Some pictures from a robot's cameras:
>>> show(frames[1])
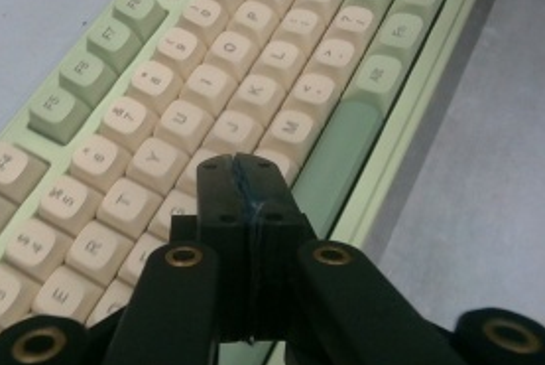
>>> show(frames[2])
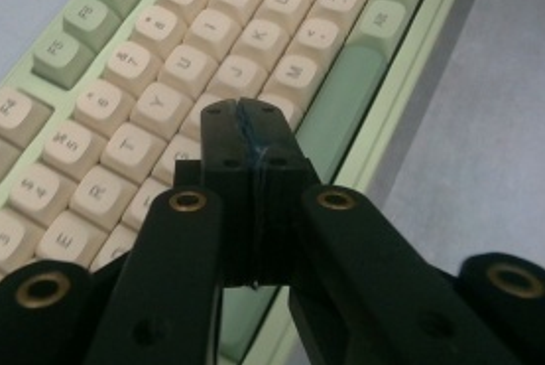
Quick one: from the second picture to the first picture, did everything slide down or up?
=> down
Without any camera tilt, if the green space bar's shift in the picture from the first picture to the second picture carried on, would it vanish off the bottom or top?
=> top
